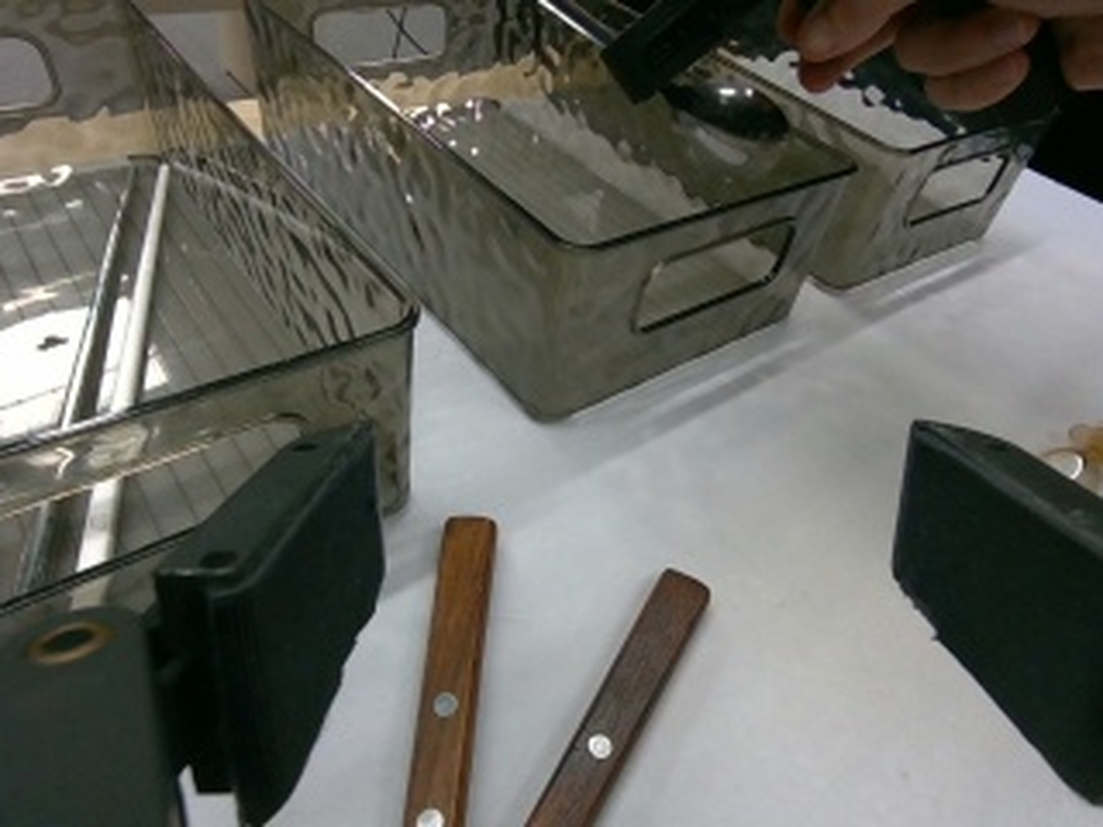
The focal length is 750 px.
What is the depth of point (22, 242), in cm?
30.4
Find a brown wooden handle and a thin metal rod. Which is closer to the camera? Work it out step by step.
Brown wooden handle: pixel (615, 718), depth ≈ 19.2 cm
Thin metal rod: pixel (81, 387), depth ≈ 25.2 cm
Comparison: 19.2 < 25.2
Answer: brown wooden handle
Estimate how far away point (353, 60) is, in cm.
41.0
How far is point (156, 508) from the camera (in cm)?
22.2
